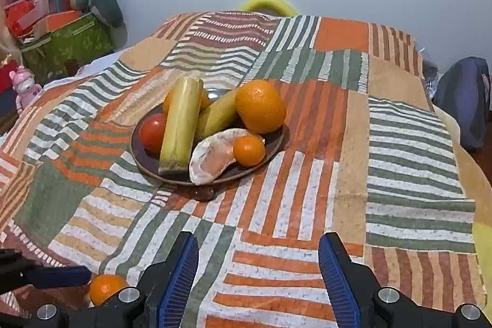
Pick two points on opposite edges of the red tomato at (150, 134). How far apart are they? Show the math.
Real size ≈ 4.3 cm
Opposite edges: (147, 151), (155, 114)
Size in the image = √((155 − 147)² + (151 − 114)²) = 38 px
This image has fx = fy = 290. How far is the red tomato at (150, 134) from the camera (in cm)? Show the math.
Depth = focal length × real size ÷ size in the image = 290 × 4.3 ÷ 38 = 32.8 cm
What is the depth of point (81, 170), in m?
0.333
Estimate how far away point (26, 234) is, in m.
0.237
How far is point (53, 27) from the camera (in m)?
1.111
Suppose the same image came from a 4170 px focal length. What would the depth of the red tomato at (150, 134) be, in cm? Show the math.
Depth = focal length × real size ÷ size in the image = 4170 × 4.3 ÷ 38 = 471.9 cm
